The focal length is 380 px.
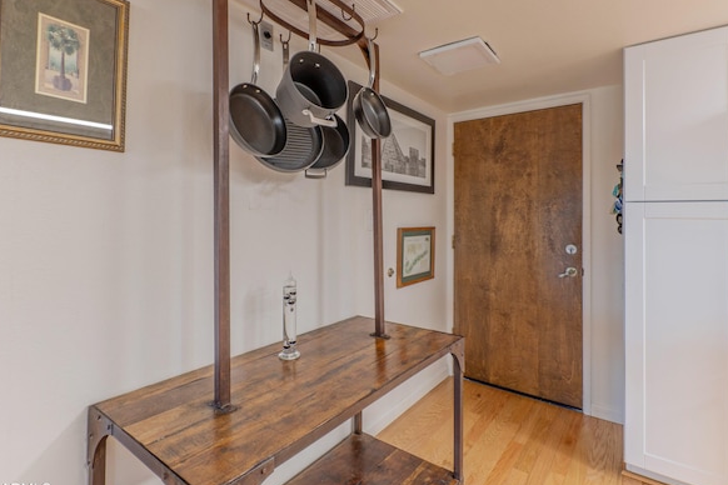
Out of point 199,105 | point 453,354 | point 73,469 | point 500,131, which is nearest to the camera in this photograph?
point 73,469

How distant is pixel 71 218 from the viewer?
103 centimetres

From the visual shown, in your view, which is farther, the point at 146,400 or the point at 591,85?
the point at 591,85

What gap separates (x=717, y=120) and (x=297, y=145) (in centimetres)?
184

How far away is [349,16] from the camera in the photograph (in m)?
1.53

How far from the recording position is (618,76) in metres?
2.26

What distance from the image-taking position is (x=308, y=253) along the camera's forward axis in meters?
1.75

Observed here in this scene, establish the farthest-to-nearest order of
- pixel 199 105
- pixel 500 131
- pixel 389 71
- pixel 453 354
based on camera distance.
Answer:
pixel 500 131 → pixel 389 71 → pixel 453 354 → pixel 199 105

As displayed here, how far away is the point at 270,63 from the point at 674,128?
1.85 meters

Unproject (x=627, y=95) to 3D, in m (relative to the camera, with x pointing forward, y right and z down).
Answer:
(1.87, 1.30, -0.72)

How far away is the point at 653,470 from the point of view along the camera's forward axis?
183cm

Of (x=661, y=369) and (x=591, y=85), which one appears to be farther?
(x=591, y=85)

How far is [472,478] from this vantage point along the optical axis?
1.90 metres

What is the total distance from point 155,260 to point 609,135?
2663 millimetres

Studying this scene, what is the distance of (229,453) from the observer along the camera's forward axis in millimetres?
833

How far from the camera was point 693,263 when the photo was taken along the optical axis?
1726mm

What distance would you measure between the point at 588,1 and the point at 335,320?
172cm

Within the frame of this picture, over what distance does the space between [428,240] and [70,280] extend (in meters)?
2.19

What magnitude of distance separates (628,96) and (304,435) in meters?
2.10

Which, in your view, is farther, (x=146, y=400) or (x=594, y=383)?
(x=594, y=383)

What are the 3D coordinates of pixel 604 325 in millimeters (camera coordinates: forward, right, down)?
(2462, 1571, 544)

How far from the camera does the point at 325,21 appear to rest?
1.45 meters

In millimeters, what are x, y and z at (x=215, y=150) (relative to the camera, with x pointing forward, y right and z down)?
(1032, -407, -252)
